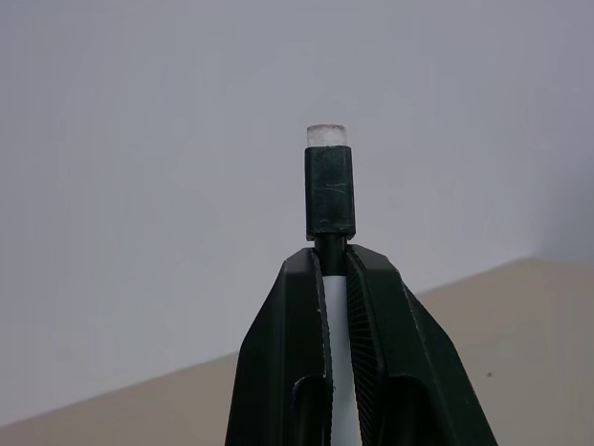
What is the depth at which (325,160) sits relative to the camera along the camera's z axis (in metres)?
0.102

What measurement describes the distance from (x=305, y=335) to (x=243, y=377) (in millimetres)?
13

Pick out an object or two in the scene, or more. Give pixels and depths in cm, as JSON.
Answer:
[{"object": "black-capped white marker", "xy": [330, 191], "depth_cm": 10.0}]

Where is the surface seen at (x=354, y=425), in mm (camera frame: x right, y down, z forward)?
(12, 44, 80)

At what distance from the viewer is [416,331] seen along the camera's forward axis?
2.52 inches

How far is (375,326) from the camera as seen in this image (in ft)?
0.210

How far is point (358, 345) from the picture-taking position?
2.81 inches

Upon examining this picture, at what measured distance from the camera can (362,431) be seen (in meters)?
0.070

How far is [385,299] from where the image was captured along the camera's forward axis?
2.71 inches

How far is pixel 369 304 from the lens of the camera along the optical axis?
0.068m

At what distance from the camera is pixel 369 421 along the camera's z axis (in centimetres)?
6.4

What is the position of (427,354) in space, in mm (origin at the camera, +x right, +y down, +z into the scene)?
(21, 22, 62)
